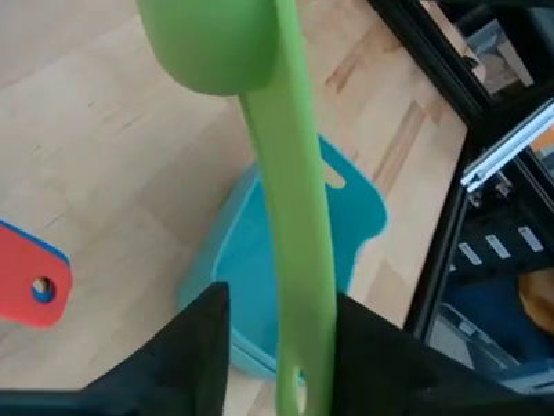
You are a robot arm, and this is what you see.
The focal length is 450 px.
How far is the point at (x=528, y=216) from where the picture was taken?
Answer:
64.3 centimetres
Find the depth of the point at (x=214, y=28).
Answer:
7.7 centimetres
Tell me how far into the scene the point at (x=51, y=151) sits, measured from the camera.
Answer:
24.4 centimetres
